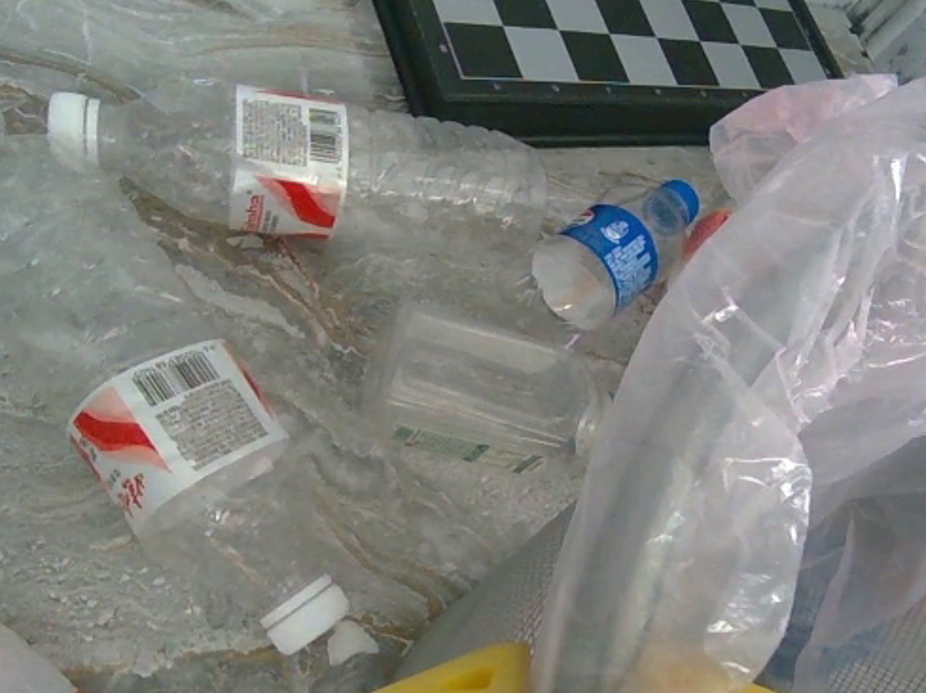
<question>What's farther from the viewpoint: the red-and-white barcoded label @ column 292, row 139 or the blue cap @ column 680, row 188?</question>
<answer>blue cap</answer>
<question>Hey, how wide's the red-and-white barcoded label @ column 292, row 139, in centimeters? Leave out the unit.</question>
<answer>4.9</answer>
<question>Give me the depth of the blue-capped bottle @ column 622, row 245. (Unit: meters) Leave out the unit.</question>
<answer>0.397</answer>
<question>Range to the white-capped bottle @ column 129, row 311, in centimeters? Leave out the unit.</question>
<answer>33.5</answer>
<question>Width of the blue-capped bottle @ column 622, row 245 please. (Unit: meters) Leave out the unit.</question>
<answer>0.053</answer>
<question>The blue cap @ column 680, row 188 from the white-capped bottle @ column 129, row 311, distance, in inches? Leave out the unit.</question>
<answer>12.2</answer>
